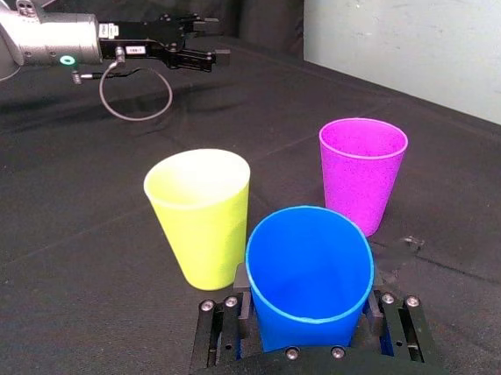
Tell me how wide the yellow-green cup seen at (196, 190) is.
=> Around 5.3 cm
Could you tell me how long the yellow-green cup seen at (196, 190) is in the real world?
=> Around 9.2 cm
